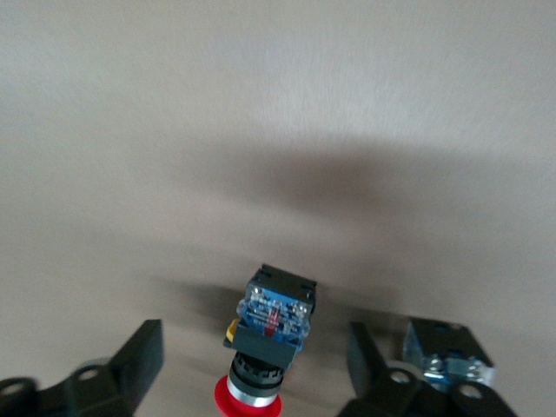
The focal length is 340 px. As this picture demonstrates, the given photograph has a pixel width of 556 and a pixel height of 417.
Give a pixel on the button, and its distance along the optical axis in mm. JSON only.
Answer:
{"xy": [270, 335], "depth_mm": 166}

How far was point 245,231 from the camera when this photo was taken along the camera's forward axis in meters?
0.188

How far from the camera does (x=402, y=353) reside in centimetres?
18.3

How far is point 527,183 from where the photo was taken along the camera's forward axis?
0.512 ft

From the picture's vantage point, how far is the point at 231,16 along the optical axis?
16.6cm

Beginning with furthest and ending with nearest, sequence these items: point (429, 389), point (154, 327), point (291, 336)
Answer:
point (291, 336), point (154, 327), point (429, 389)

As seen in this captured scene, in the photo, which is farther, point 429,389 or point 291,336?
point 291,336

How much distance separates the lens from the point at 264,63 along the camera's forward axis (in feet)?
0.551

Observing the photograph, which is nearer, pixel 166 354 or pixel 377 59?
pixel 377 59

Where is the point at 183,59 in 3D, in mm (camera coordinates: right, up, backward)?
(-51, 79, -175)

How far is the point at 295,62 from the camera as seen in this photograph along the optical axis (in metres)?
0.165

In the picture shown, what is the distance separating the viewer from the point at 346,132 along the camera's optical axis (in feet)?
0.548

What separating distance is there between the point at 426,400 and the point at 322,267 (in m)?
0.089

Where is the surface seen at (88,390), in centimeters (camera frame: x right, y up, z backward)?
(-5.8, -5.5, -10.1)

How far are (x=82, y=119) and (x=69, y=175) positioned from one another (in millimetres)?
35

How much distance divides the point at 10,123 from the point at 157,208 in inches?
4.19

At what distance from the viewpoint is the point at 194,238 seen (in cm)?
19.5

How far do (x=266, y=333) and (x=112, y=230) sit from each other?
11.4 cm
